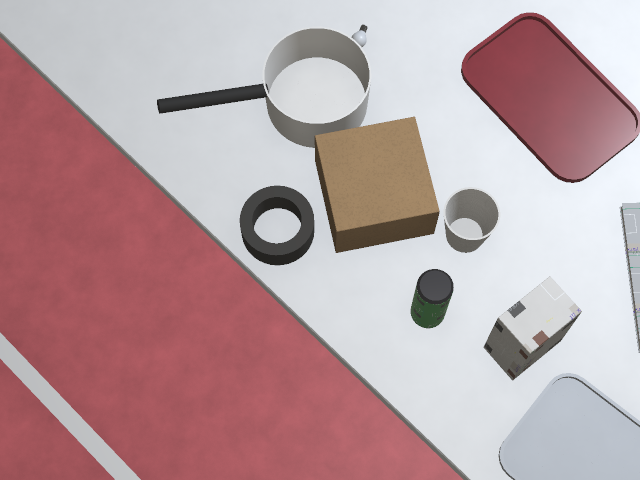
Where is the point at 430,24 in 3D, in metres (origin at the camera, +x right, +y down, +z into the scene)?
(0.185, -0.361, 2.012)

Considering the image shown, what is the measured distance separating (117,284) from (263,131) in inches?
28.24

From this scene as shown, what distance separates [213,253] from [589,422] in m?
1.016

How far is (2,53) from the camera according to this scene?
8.882 ft

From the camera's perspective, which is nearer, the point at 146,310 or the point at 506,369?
the point at 506,369

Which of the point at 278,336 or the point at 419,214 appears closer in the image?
the point at 419,214

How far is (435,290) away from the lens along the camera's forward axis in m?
1.712

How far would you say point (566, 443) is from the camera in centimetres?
176.9

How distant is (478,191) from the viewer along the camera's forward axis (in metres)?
1.813

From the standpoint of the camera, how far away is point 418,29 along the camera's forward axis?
2009mm

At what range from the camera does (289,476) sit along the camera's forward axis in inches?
93.85

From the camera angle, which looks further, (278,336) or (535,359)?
(278,336)

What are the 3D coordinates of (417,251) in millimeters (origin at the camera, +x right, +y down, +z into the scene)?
(152, 18, 1874)

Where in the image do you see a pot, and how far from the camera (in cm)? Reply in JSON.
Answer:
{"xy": [302, 86], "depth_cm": 196.8}

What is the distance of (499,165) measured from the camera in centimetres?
192.4

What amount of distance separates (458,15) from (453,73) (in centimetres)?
11.0

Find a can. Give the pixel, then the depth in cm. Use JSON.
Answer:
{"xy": [431, 298], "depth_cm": 170.8}

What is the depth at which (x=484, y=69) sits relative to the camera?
1.980m

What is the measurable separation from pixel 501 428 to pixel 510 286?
8.74 inches
